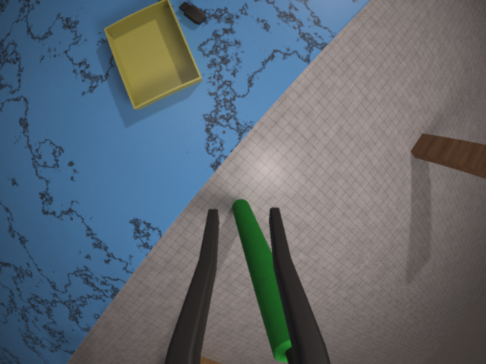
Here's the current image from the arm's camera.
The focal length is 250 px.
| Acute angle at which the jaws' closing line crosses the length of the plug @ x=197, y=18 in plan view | 44 degrees |
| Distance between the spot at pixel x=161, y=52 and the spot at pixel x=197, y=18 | 6 centimetres |
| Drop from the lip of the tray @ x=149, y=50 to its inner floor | 2 centimetres |
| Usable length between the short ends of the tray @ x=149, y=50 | 11 centimetres |
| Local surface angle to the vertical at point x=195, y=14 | 90 degrees |
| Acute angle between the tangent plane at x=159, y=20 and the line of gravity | 90 degrees |
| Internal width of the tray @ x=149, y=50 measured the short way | 8 centimetres |
